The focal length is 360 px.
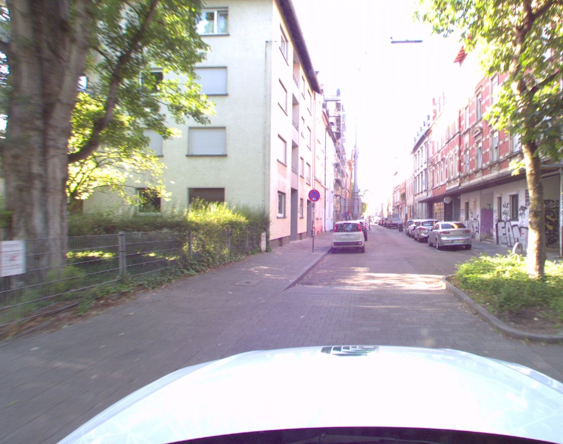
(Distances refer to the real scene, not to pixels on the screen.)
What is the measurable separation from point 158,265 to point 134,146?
317 cm

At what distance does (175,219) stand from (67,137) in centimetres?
316

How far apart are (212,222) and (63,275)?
467 cm

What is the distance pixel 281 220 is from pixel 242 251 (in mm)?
5424

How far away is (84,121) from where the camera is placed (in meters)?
8.07

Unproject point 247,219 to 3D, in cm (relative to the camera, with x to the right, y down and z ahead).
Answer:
(-112, -9, 1310)

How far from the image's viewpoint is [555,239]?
14474 millimetres

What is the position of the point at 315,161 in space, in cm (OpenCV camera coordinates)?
(294, -494, 2933)

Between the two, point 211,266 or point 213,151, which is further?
point 213,151

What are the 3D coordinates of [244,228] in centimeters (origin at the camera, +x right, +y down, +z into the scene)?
(-121, 20, 1318)

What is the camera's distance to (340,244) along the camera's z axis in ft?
54.6

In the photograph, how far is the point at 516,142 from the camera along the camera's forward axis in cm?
637

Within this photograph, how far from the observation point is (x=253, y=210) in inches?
647

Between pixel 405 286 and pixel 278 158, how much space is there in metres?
11.7

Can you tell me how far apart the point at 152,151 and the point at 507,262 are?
1136 cm

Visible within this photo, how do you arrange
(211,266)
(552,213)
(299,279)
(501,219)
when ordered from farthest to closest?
(501,219) → (552,213) → (211,266) → (299,279)

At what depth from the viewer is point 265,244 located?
51.3 ft

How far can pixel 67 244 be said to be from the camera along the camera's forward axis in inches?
284

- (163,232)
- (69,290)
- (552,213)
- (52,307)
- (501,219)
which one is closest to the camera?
(52,307)

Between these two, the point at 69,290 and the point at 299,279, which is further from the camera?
the point at 299,279

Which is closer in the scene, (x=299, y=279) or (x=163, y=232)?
(x=163, y=232)

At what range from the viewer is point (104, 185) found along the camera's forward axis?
14.8 metres

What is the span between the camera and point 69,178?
278 inches
